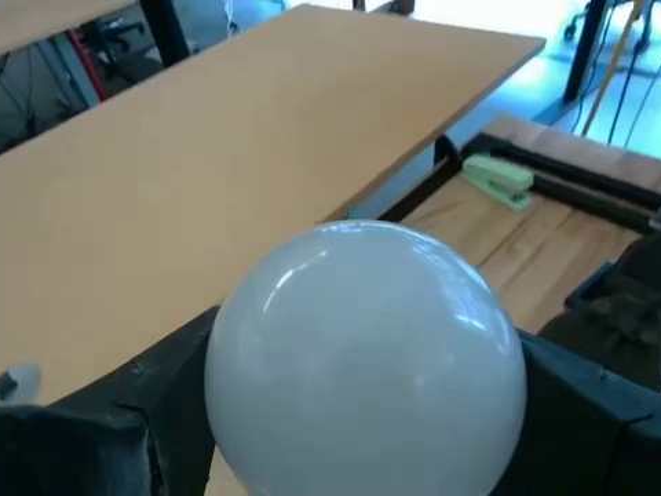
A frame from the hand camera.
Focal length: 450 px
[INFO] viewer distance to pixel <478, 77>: 86.1 cm.
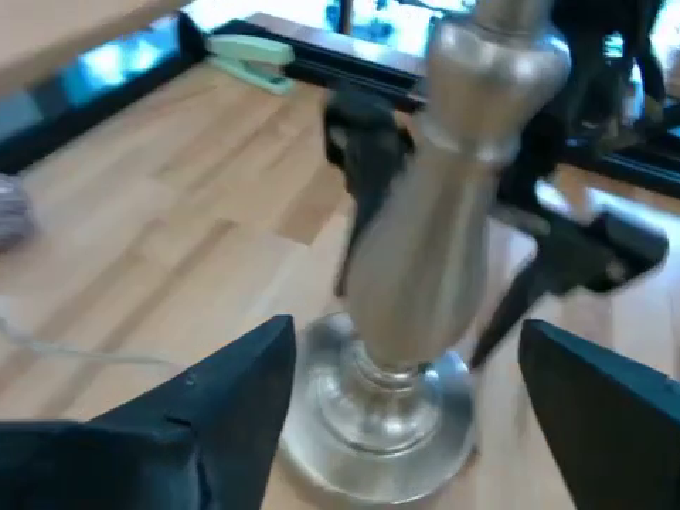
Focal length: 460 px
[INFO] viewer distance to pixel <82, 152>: 48.0 cm.
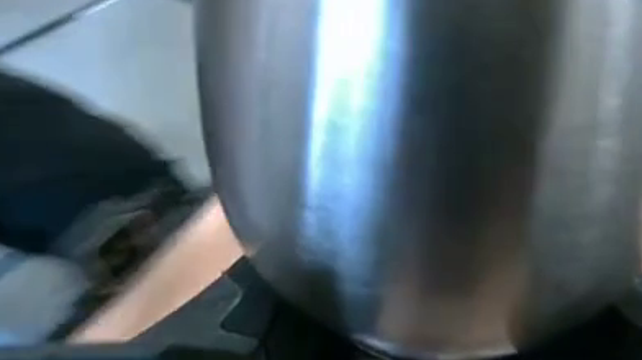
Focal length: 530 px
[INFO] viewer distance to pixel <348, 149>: 5.4 cm.
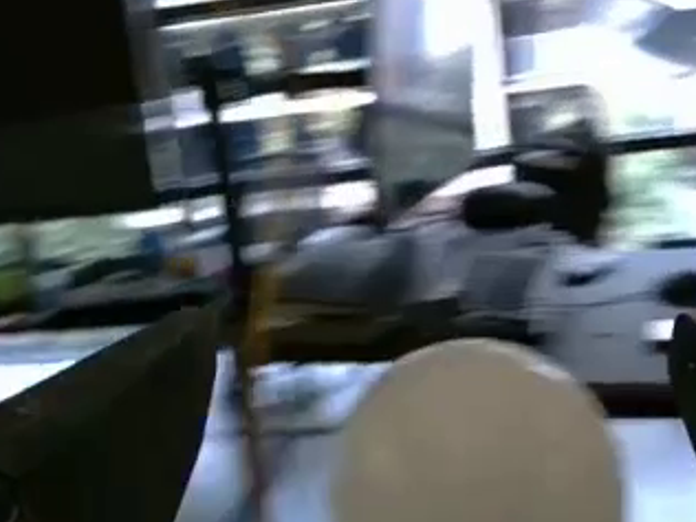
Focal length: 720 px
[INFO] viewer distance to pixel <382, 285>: 101.7 cm.
